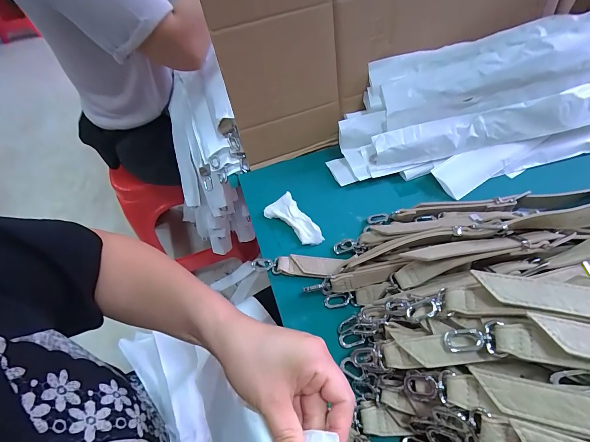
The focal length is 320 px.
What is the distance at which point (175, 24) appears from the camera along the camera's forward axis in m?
0.53

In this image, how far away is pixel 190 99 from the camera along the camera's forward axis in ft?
2.27

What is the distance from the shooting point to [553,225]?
31.7 centimetres

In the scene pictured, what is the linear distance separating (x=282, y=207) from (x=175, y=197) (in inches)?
23.72

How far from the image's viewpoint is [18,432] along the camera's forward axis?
0.575 feet

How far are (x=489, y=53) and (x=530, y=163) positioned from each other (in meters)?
0.17

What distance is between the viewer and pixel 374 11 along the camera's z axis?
45.1 cm

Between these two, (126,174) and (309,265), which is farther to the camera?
(126,174)

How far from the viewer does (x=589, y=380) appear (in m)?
0.20

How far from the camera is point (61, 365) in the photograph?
21.2 cm

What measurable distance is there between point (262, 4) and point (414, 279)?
49.2cm

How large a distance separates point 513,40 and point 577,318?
16.19 inches

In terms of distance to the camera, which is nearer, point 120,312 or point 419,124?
point 120,312

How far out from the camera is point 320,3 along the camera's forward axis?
0.42 meters

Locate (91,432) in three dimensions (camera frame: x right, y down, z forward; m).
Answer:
(-0.135, 0.140, 0.208)

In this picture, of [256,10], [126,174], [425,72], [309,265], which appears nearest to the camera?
[309,265]

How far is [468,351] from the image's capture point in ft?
0.80

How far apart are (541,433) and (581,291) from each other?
0.10 meters

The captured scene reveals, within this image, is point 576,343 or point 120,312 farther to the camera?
point 120,312

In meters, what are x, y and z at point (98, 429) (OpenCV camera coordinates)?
(-0.133, 0.141, 0.213)

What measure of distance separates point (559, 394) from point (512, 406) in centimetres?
2.9

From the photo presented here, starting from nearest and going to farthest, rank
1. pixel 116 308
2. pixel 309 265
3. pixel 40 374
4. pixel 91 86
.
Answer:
pixel 40 374 < pixel 116 308 < pixel 309 265 < pixel 91 86

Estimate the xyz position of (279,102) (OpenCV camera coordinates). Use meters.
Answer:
(-0.023, -0.177, 0.469)
